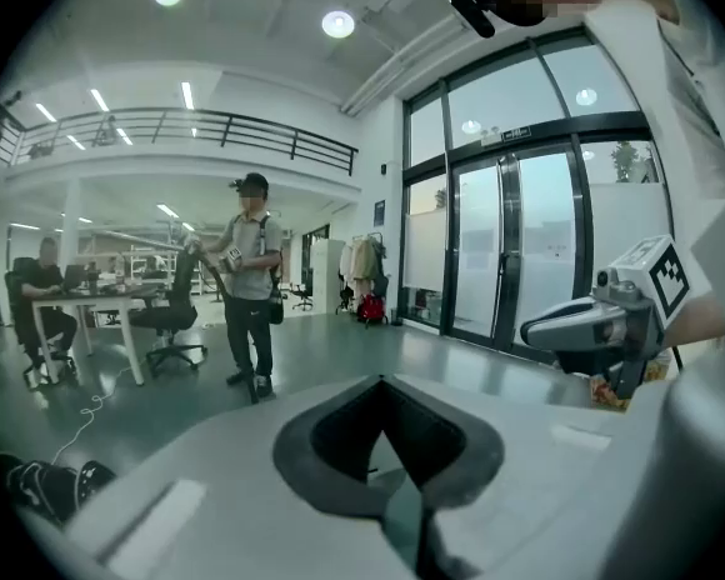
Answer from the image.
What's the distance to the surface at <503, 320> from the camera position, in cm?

178.8 cm

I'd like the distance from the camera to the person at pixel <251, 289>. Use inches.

46.8 in

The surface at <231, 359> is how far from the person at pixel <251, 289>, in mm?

1047 mm

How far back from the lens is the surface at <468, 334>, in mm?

2155 mm

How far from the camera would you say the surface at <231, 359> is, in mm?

1681 mm

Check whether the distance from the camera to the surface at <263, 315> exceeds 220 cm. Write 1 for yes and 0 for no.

0

